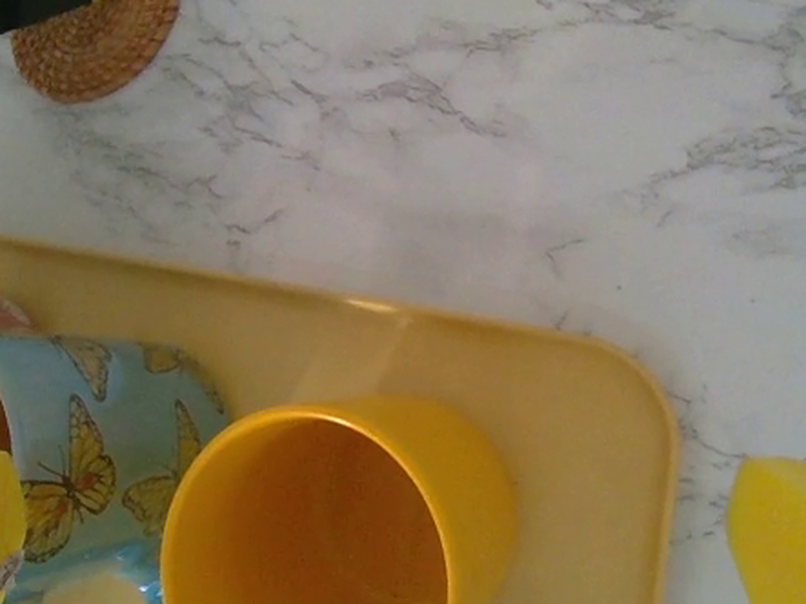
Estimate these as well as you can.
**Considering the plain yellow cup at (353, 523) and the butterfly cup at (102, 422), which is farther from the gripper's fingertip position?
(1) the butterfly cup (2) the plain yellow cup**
2

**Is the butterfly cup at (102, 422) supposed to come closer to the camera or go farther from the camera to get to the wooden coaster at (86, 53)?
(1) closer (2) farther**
2

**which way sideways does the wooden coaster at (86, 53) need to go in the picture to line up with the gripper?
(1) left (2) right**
2

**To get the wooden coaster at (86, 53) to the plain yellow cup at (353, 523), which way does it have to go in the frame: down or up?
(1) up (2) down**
2

